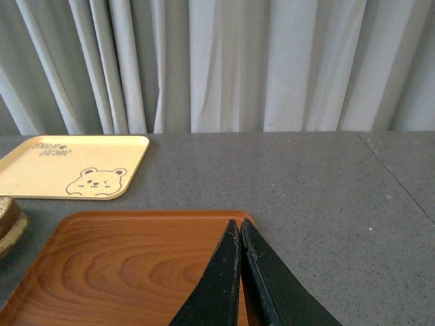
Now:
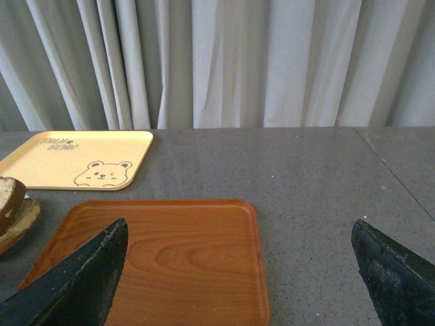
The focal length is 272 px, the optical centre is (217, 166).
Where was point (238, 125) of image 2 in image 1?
[237, 130]
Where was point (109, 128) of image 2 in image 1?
[103, 132]
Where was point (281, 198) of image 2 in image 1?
[282, 208]
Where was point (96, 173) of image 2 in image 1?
[89, 181]
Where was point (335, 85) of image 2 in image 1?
[338, 89]
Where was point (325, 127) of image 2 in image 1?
[327, 131]
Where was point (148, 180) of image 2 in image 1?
[143, 188]
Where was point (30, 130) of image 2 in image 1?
[22, 134]
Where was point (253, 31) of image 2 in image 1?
[252, 32]
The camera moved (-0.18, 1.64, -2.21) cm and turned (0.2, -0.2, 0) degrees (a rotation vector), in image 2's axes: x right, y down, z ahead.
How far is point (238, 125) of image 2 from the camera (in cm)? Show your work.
Same point in image 1: (237, 130)
Lens distortion: small
Corrected for the turn = (237, 130) rotated by (-0.2, 0.2, 0) degrees = (238, 131)
Disparity in y = 131 - 125 = 6 px, too small to triangulate
Estimated depth ≈ 70.9 cm
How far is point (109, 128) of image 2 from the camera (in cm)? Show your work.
Same point in image 1: (103, 132)
Lens distortion: small
Corrected for the turn = (103, 132) rotated by (-0.2, 0.2, 0) degrees = (104, 133)
Disparity in x = 104 - 109 = -5 px, too small to triangulate
Estimated depth ≈ 72.1 cm
